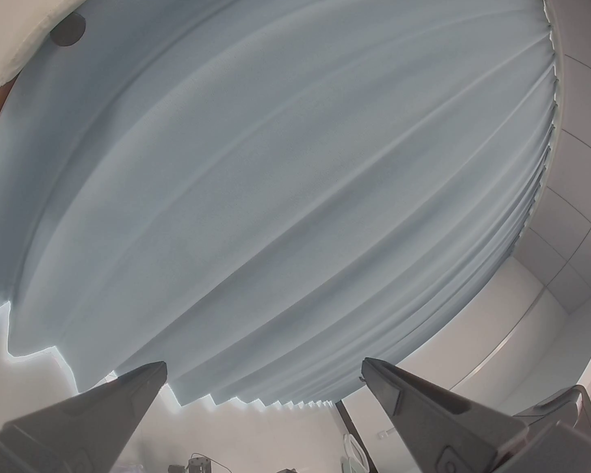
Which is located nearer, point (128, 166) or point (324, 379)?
point (128, 166)

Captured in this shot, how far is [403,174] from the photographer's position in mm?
413

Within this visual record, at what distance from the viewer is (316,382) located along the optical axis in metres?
1.048

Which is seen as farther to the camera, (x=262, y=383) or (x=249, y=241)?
(x=262, y=383)

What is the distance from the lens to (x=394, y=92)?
294mm

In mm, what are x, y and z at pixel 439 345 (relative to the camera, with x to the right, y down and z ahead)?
(1539, 1068, 1823)

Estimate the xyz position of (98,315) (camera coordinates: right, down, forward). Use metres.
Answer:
(-0.373, 0.146, 0.278)

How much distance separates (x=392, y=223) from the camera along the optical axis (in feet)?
1.344

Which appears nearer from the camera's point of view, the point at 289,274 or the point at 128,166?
the point at 128,166

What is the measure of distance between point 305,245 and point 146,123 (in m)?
0.324

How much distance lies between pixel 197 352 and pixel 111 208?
1.178 ft

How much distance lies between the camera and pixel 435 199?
0.548 meters

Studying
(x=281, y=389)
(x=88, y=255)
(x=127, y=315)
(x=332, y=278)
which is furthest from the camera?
(x=281, y=389)

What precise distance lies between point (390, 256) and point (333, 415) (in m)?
2.046

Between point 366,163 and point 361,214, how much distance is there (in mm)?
134

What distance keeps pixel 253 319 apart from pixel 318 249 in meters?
0.193

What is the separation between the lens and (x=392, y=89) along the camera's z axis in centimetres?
29.4

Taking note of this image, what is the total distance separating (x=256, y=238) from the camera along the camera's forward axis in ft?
0.938

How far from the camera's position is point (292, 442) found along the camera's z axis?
2.973ft

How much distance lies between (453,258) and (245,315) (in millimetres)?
865

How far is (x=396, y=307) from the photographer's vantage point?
80.7 cm

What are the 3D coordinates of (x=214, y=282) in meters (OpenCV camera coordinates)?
(-0.115, 0.065, 0.282)

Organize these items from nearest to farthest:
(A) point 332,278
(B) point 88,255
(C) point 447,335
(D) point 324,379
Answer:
(B) point 88,255 < (A) point 332,278 < (D) point 324,379 < (C) point 447,335
